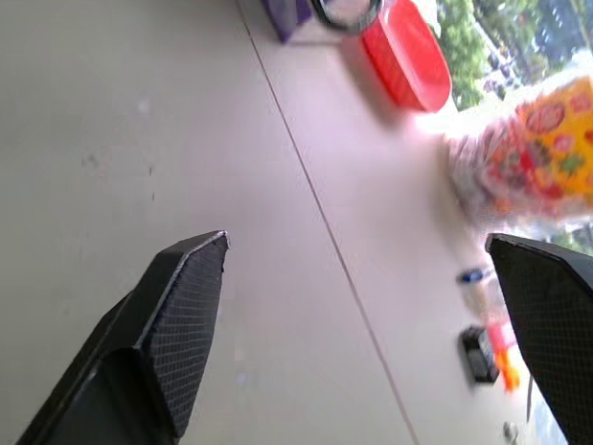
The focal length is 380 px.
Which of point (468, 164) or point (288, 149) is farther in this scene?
point (468, 164)

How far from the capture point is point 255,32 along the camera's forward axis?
9.82 inches

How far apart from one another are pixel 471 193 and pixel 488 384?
0.565 ft

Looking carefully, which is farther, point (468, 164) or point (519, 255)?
point (468, 164)

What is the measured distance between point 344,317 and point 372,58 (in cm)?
25.8

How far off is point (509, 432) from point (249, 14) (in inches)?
14.76

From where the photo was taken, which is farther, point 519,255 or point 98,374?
point 519,255

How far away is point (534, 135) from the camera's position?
31.4 centimetres

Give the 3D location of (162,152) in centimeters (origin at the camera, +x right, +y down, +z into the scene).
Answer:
(-5.8, -3.0, 16.2)

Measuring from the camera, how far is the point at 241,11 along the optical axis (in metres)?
0.25

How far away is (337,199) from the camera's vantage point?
24.9 centimetres

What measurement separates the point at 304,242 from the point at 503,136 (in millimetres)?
234

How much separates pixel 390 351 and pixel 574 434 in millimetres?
168

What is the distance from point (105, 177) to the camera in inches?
5.49

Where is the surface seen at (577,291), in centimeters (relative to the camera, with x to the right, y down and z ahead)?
(4.8, 1.2, 6.5)

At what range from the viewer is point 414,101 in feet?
1.15

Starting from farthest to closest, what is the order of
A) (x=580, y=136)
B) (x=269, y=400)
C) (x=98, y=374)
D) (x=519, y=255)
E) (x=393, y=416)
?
(x=580, y=136) > (x=393, y=416) > (x=269, y=400) > (x=519, y=255) > (x=98, y=374)

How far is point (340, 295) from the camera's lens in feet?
0.71

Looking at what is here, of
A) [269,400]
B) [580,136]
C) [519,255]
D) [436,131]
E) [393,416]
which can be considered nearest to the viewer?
[519,255]

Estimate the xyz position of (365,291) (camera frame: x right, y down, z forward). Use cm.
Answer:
(4.2, 4.2, 23.2)

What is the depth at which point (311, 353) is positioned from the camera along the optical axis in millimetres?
183

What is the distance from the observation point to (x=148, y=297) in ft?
0.21
